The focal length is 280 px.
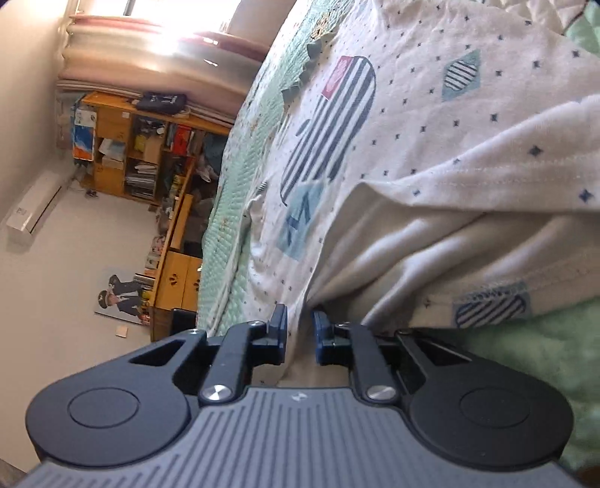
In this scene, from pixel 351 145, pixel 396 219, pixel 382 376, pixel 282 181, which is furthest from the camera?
pixel 282 181

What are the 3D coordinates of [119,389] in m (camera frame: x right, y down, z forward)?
(-0.043, 0.034, 0.050)

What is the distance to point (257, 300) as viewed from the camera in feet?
0.979

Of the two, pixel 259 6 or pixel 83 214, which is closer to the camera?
pixel 259 6

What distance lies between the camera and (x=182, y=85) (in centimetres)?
196.0

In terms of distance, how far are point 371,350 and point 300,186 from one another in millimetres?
206

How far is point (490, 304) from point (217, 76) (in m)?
2.479

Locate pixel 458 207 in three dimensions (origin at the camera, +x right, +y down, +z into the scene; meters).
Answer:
(0.060, -0.014, 0.094)

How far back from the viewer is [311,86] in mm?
335

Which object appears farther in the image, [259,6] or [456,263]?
[259,6]

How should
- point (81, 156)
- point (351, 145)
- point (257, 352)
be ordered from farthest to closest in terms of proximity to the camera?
1. point (81, 156)
2. point (351, 145)
3. point (257, 352)

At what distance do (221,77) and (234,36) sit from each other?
0.376 metres

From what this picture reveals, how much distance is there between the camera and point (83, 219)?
2090 mm

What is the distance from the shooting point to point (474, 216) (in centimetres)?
8.9

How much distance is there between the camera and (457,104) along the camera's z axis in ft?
0.342

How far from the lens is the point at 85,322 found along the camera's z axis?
5.426 feet

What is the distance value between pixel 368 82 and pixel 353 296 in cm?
16.3

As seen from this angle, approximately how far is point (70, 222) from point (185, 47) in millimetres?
1899

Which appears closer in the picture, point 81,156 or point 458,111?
point 458,111

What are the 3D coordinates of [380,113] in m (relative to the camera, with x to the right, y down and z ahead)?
(0.052, -0.086, 0.165)

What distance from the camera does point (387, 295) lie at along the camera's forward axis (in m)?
0.111

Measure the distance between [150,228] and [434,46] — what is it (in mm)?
2729

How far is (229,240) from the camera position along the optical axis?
62.2 cm
